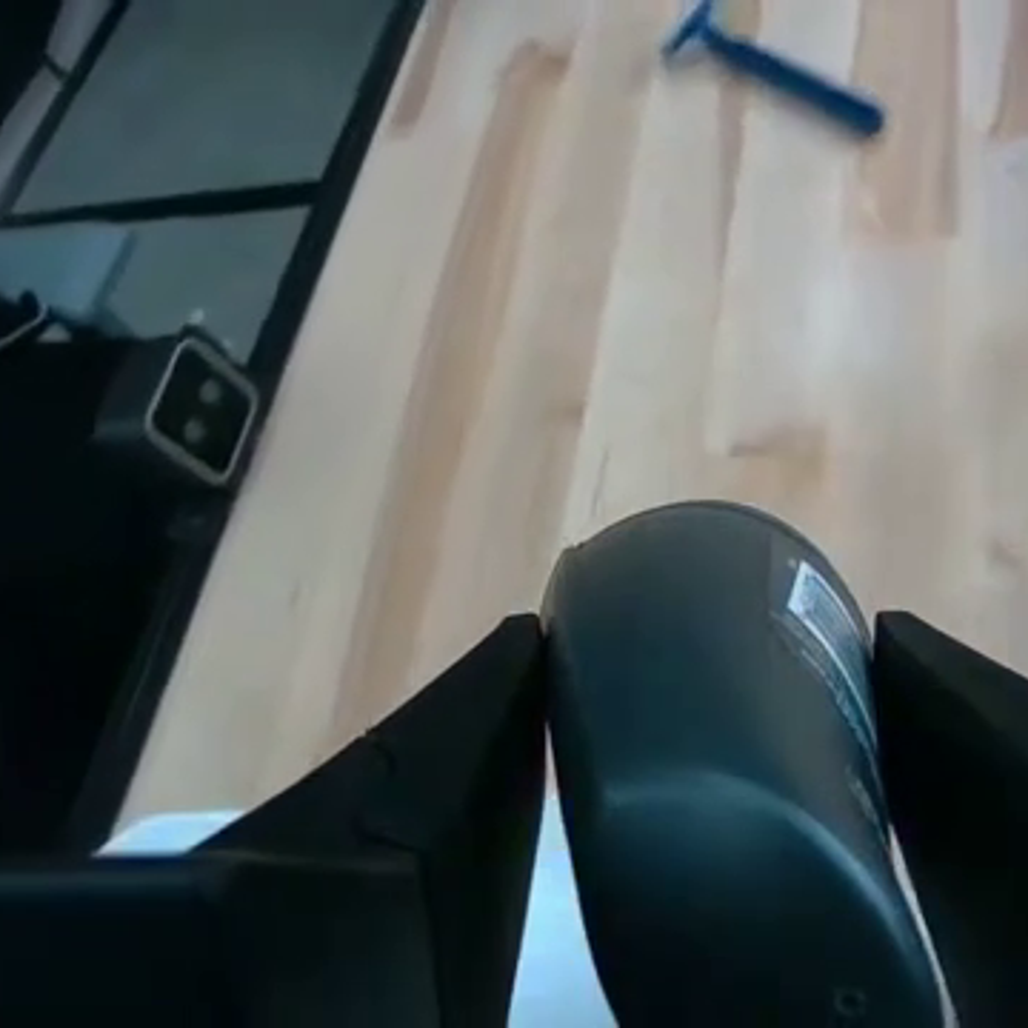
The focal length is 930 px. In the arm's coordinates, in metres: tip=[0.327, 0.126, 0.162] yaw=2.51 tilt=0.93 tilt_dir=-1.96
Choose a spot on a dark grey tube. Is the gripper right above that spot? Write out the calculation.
Dark grey tube: pixel (715, 746)
Spot straight below the gripper: (727, 666)
Gap right in the image: about 0.006 m
Gap up in the image: about -0.018 m
Image right, in the arm's axes = (cos(yaw), sin(yaw)) = (cos(2.51), sin(2.51)) = (-0.807, 0.590)
Image up, in the arm's axes = (-sin(yaw), cos(yaw)) = (-0.590, -0.807)
Move = gap right * image right + gap up * image up = 0.006 * (-0.807, 0.590) + (-0.018) * (-0.590, -0.807) = (0.006, 0.018) m
Target = tip + move = (0.327, 0.126) + (0.006, 0.018) = (0.333, 0.144) m
Length of the move = sqrt(0.006^2 + 0.018^2) = 0.019 m
Lined up (within 0.02 m)? 0.019 < 0.02, so yes
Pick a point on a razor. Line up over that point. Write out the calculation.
Razor: pixel (772, 72)
Spot straight below the gripper: (727, 666)
Gap right in the image: about 0.002 m
Gap up in the image: about 0.325 m
Image right, in the arm's axes = (cos(yaw), sin(yaw)) = (cos(2.51), sin(2.51)) = (-0.807, 0.590)
Image up, in the arm's axes = (-sin(yaw), cos(yaw)) = (-0.590, -0.807)
Move = gap right * image right + gap up * image up = 0.002 * (-0.807, 0.590) + 0.325 * (-0.590, -0.807) = (-0.193, -0.261) m
Target = tip + move = (0.327, 0.126) + (-0.193, -0.261) = (0.134, -0.135) m
Length of the move = sqrt((-0.193)^2 + (-0.261)^2) = 0.325 m
Already lined up (within 0.02 m)? 0.325 >= 0.02, so no
